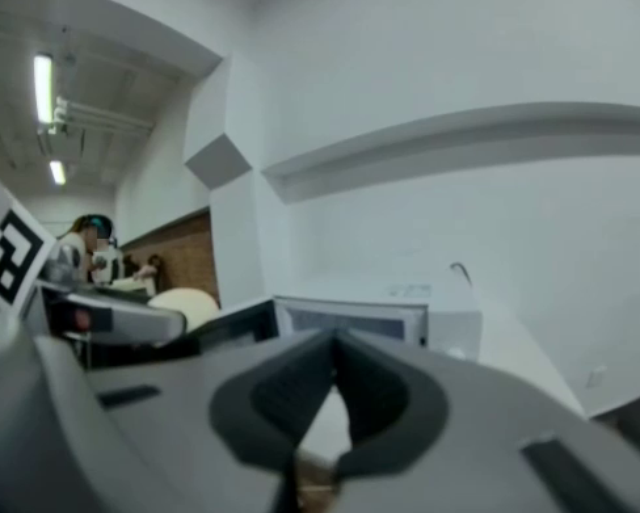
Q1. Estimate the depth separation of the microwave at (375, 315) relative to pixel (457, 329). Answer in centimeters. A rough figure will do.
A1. My estimate is 10 centimeters.

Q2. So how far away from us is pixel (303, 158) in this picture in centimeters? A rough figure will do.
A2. Looks like 76 centimeters.

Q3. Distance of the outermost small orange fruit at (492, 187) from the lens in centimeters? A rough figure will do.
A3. No outermost small orange fruit in view, so I can't say.

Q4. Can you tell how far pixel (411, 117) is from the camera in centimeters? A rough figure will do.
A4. Around 50 centimeters.

